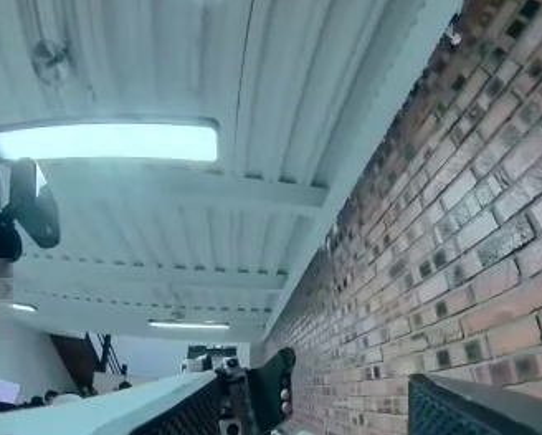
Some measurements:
What is the distance between the camera and the surface at (207, 119) in feet? Format: JSON
Answer:
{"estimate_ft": 3.3}
How much greater is the camera distance to the surface at (286, 331) than to the surface at (215, 81) in feet? Format: JSON
Answer:
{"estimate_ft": 3.6}
Is the surface at (332, 311) farther from the camera than the surface at (204, 384), or is it the other way around? Format: JSON
Answer:
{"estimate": "surface at (332, 311)"}
In this picture, how far from the camera is the surface at (508, 275) in feet? Format: JSON
Answer:
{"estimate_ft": 1.1}
the depth at the surface at (103, 369) in feet? Format: JSON
Answer:
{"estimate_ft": 16.5}
What distance is there between the surface at (204, 384) and the surface at (215, 81) in feet? Format: JSON
Answer:
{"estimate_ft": 4.6}
